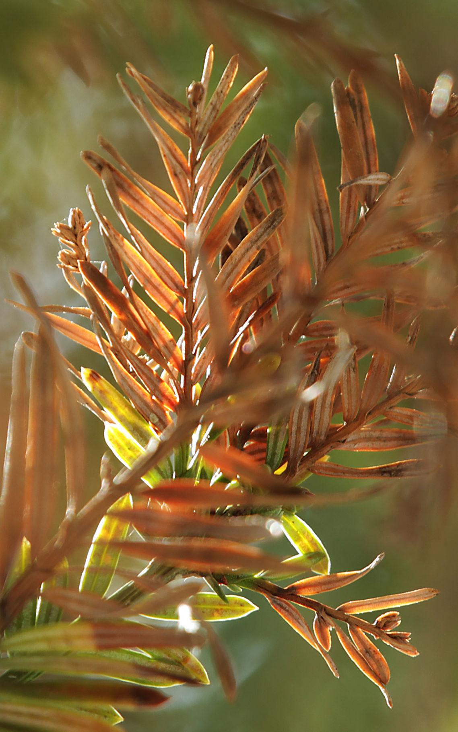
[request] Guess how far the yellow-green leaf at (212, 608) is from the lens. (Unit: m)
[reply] Roughly 0.152 metres from the viewpoint.
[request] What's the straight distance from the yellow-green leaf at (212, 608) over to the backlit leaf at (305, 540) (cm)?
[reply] Just about 2.1 centimetres.
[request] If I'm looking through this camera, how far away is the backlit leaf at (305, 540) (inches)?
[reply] Around 6.3 inches.
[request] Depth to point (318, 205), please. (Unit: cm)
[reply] 15.3 centimetres or so.
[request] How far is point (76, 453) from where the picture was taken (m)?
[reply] Close to 0.131 metres.
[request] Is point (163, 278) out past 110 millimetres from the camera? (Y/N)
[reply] Y
